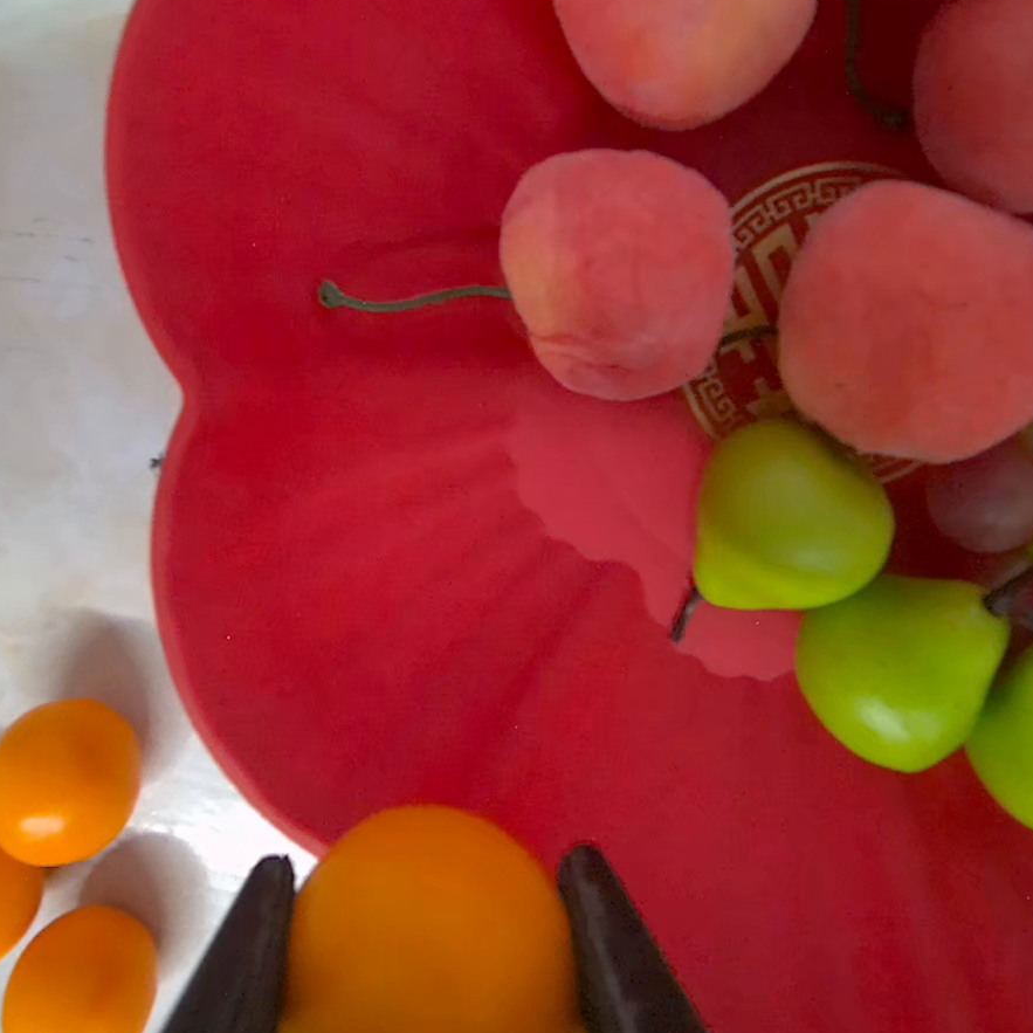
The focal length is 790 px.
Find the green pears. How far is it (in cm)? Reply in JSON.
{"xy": [901, 669], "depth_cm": 12.9}
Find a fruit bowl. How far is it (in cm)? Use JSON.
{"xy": [371, 386], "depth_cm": 15.0}
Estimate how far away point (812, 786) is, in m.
0.151
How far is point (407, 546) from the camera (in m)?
0.156
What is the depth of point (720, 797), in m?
0.150
